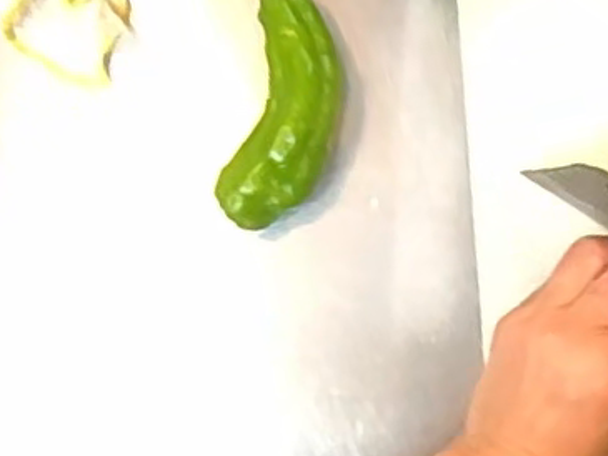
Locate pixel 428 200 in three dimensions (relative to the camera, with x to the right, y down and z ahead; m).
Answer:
(0.067, -0.014, 0.529)

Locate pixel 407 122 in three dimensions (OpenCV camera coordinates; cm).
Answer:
(5.6, -5.6, 53.4)

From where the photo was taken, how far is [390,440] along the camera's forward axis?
0.528 meters

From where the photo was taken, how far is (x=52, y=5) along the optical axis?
0.552 meters

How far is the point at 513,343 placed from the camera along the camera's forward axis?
0.439 metres

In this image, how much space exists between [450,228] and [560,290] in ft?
0.328

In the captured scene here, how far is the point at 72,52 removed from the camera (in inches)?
21.94

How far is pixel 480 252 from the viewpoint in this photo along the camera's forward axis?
20.38 inches

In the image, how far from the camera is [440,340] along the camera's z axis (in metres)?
0.523

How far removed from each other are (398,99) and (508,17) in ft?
0.232

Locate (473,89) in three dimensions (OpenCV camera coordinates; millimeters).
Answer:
(89, -72, 521)

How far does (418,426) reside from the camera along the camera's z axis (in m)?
0.522

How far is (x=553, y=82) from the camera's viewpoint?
1.688 ft

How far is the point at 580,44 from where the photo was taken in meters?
0.511
